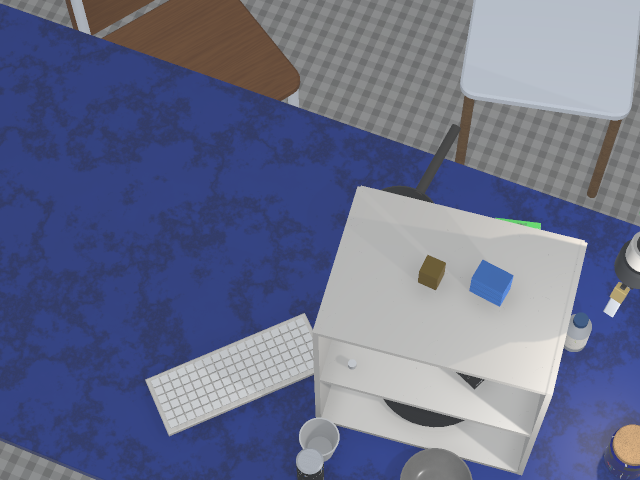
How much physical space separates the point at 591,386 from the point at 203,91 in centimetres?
108.5

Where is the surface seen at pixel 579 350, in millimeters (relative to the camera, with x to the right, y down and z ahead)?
(536, 228, 3055)

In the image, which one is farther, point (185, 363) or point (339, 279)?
point (185, 363)

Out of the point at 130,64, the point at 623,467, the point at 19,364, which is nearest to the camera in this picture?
the point at 623,467

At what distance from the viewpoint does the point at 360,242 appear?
2656mm

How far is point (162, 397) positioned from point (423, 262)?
0.69m

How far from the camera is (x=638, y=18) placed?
387.4cm

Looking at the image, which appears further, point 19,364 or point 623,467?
point 19,364

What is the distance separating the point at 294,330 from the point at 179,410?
0.29 m

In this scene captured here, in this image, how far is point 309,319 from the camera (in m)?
3.10

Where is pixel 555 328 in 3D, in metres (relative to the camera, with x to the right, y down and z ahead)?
(0.411, 0.154, 2.579)

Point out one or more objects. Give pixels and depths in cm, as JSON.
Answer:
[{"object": "keyboard", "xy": [234, 374], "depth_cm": 302.7}]

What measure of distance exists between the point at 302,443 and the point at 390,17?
1875 millimetres

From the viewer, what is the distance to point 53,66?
3.38 metres

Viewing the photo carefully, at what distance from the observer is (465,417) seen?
108.20 inches

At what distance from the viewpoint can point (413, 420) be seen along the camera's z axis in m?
2.97

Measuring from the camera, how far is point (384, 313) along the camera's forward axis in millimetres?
2595

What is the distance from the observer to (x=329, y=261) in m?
3.15
